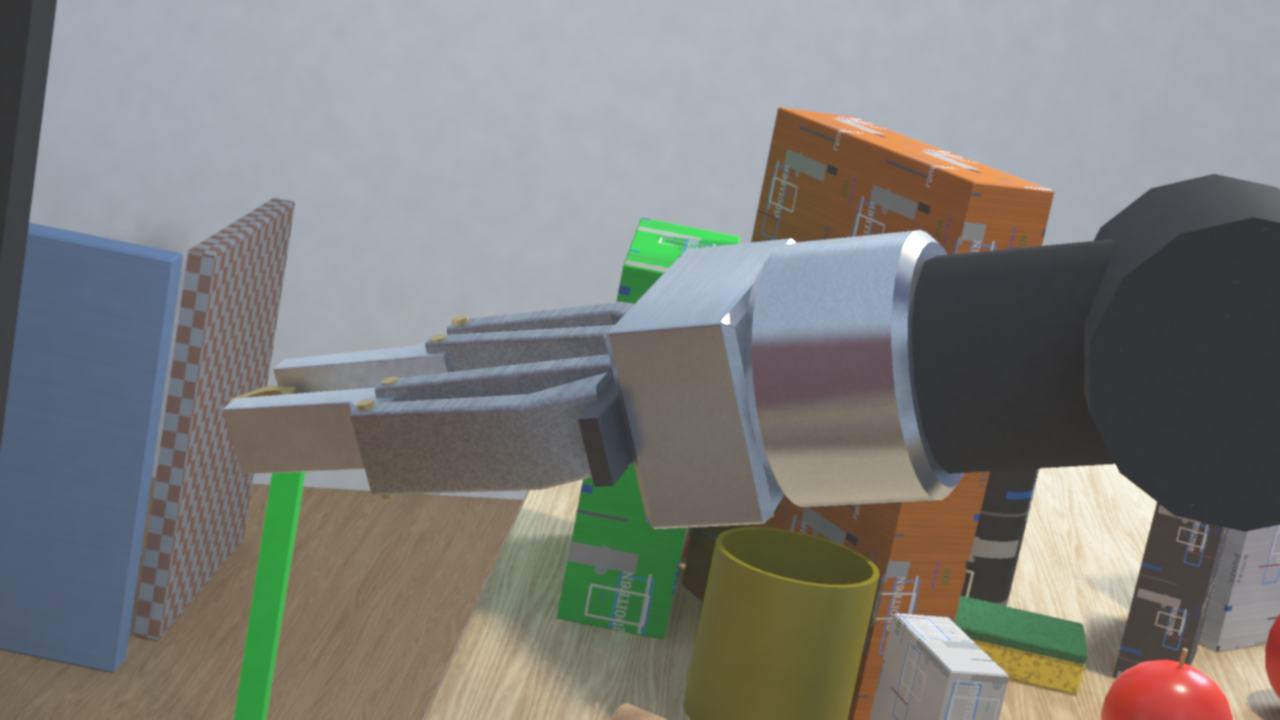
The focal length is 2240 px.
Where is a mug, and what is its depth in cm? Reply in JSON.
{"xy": [780, 628], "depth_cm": 108.6}
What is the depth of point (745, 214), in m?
4.555
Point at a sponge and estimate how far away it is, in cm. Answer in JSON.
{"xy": [1027, 643], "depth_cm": 126.0}
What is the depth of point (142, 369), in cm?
322.8
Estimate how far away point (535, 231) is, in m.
4.397
